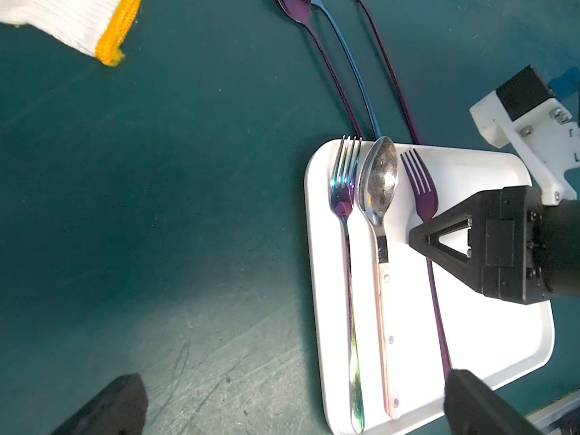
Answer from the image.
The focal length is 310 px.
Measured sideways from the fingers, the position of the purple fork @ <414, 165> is 4.3 in right.
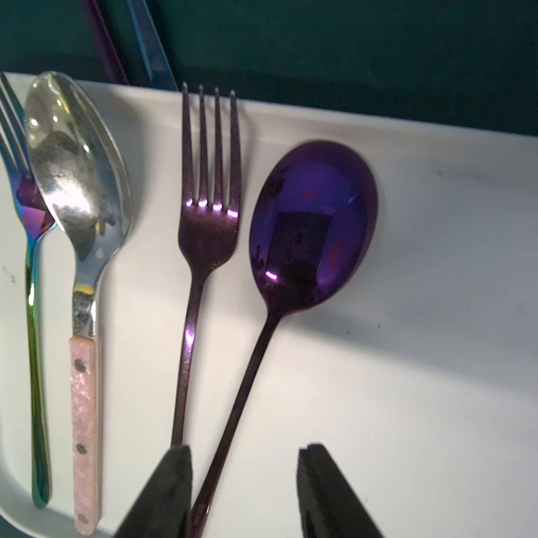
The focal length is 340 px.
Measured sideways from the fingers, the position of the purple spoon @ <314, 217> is 1.0 in right.
